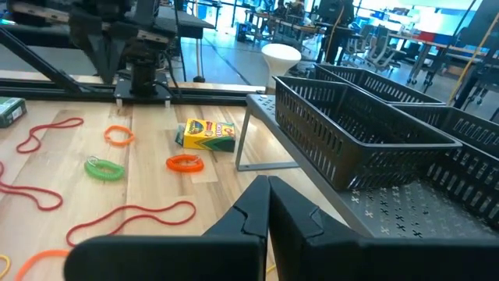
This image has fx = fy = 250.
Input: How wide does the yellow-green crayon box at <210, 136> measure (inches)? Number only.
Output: 3.7
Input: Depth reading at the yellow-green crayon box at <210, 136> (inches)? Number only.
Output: 18.7
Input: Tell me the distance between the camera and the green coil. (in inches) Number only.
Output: 15.0
